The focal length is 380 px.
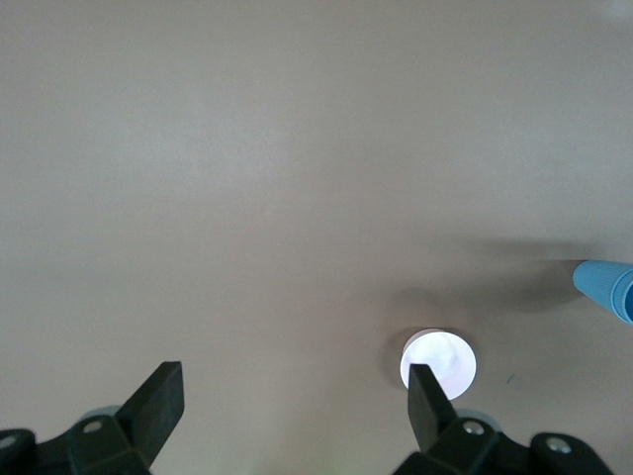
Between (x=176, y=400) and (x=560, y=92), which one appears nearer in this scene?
(x=176, y=400)

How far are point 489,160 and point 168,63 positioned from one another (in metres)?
0.518

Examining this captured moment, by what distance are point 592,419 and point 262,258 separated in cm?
62.0

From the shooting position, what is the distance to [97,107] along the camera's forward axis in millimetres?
603

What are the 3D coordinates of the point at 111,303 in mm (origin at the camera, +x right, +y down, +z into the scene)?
(-355, 105, 649)

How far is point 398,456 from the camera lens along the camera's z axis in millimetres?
668

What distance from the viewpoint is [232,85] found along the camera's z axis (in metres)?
0.590

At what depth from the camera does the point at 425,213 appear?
606 mm

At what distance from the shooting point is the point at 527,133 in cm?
58.2

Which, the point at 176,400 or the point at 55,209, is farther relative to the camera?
the point at 55,209

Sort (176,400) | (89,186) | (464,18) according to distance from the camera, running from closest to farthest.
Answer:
(176,400), (464,18), (89,186)

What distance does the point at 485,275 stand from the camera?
61.6 cm

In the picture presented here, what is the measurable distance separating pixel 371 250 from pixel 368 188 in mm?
100

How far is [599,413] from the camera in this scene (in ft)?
2.107

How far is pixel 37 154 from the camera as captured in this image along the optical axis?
0.618m

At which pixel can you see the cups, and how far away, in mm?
(605,290), 519 mm

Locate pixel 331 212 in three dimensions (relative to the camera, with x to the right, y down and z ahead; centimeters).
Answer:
(1.9, -4.7, 61.2)

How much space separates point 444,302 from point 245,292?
327 millimetres
